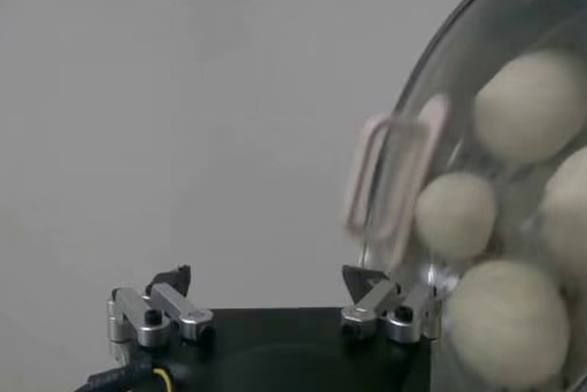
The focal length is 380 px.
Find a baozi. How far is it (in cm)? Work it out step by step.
Position in the image: (535, 101)
Edge pixels: (498, 71), (570, 139)
Size in pixels = √((570 − 498)² + (139 − 71)²) = 99 px
True size ≈ 6.4 cm
Depth = focal length × true size ÷ size in pixels = 380 × 6.4 ÷ 99 = 24.6 cm
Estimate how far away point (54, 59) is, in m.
0.567
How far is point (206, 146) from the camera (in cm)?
57.3
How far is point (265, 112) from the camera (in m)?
0.565
